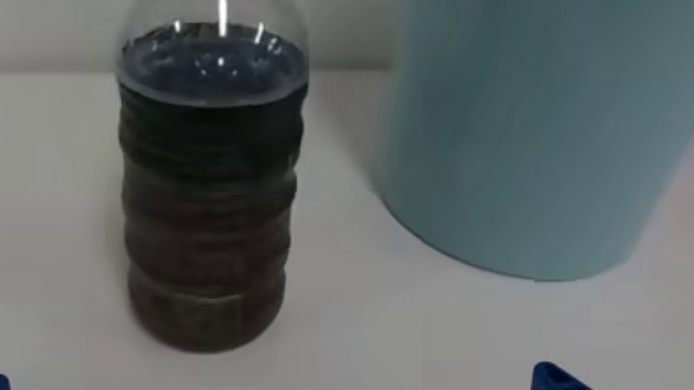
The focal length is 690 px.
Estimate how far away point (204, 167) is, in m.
0.232
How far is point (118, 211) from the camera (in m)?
0.362
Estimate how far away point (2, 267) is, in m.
0.321
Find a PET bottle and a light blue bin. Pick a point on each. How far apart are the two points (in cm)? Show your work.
PET bottle: at (211, 108), depth ≈ 22.0 cm
Light blue bin: at (554, 0), depth ≈ 26.1 cm
Gap in the image plane ≈ 13.4 cm
Depth gap = 26.1 - 22.0 = 4.1 cm
Straight-line distance = √(gap in the image plane² + depth gap²) = √(13.4² + 4.1²) = 14.0 cm
